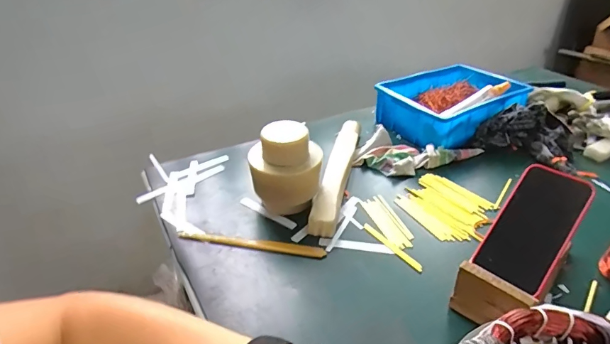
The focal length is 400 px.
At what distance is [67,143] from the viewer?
1.327 metres

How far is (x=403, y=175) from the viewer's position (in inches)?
28.38

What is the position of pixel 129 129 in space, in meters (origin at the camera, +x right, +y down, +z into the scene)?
(-0.545, -0.133, 1.251)

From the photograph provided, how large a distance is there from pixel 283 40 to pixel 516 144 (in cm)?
96.7

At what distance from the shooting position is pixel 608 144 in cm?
77.5

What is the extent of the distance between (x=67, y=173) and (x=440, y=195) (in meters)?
1.276

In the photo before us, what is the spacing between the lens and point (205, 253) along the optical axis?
559 millimetres

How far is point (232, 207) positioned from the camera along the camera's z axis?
0.639 metres

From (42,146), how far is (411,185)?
1235 mm

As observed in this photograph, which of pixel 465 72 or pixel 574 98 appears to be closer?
pixel 574 98

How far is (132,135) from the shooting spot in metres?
1.269

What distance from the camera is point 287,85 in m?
1.719

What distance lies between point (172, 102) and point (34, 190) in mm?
619

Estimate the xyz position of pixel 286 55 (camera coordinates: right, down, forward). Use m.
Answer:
(-0.071, -0.456, 1.586)

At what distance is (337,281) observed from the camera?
522mm

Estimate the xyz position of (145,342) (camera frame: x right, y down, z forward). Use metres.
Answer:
(-0.109, 0.116, 0.275)

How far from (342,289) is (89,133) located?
1.065 m

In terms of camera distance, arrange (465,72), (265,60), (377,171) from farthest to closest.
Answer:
(265,60)
(465,72)
(377,171)

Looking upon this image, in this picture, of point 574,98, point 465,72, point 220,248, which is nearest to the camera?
point 220,248

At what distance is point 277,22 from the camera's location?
1.407m

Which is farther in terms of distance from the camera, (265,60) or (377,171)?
(265,60)

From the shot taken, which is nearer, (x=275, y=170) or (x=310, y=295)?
(x=310, y=295)

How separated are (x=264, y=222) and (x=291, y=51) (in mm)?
1089
